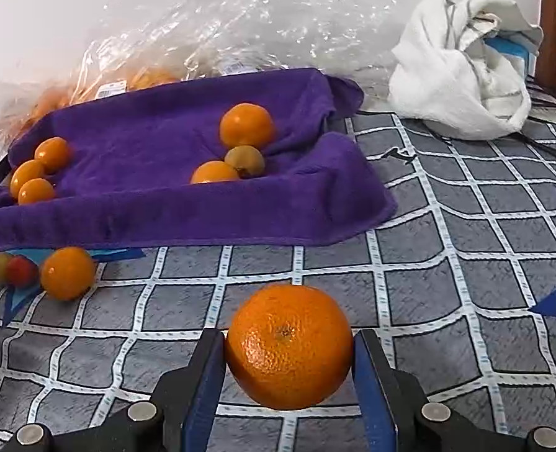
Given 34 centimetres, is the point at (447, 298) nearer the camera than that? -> Yes.
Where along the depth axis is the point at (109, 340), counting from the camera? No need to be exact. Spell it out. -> Eighteen centimetres.
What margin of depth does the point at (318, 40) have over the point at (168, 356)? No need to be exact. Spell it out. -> Twenty-six centimetres.
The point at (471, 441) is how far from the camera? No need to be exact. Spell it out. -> Six centimetres.
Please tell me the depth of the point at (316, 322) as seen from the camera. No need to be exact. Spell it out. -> Eleven centimetres.
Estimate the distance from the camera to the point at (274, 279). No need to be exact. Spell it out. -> Twenty centimetres.
